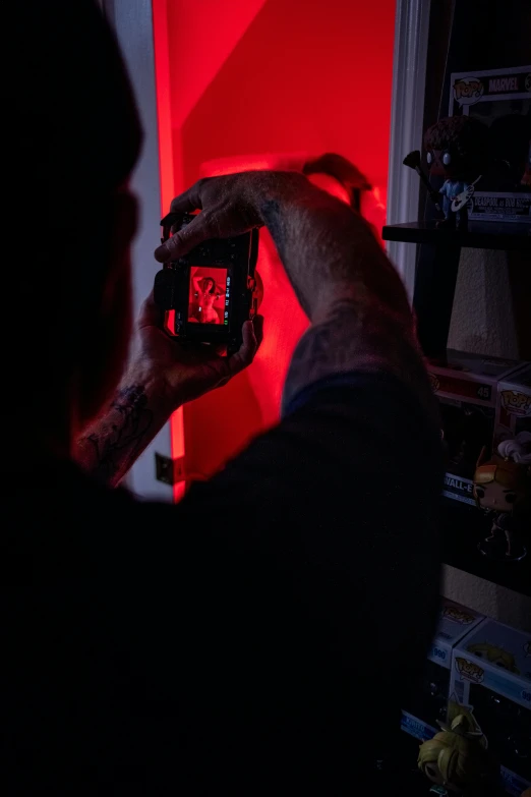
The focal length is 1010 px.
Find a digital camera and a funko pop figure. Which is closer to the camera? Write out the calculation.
Digital camera: pixel (210, 287), depth ≈ 104.9 cm
Funko pop figure: pixel (456, 163), depth ≈ 91.5 cm
Comparison: 91.5 < 104.9
Answer: funko pop figure
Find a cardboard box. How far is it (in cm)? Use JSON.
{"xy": [468, 413], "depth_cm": 100.2}
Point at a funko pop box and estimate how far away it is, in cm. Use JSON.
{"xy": [437, 671], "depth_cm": 108.4}
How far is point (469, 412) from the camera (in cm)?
100.1
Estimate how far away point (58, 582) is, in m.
0.600
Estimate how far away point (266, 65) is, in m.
1.231
